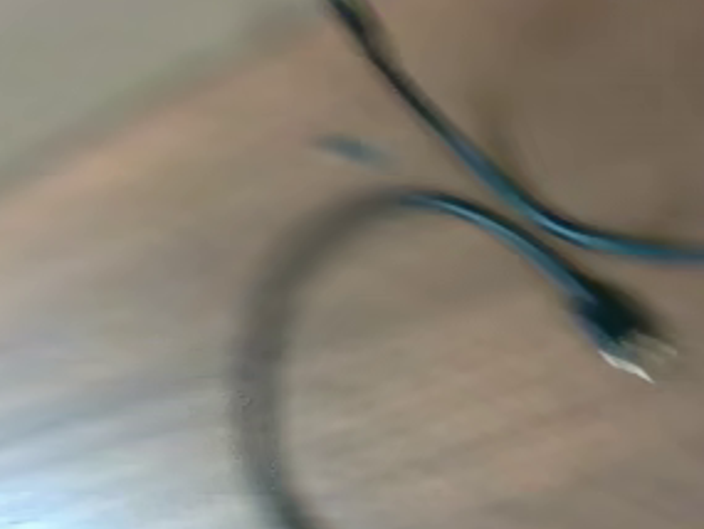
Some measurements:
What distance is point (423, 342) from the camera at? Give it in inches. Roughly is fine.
~10in
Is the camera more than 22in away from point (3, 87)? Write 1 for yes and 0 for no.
0
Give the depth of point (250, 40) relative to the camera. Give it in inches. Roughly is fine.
~12in
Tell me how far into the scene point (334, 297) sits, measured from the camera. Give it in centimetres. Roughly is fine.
~26cm
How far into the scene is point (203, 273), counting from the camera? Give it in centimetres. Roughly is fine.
~28cm
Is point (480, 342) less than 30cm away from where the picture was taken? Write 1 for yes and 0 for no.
1
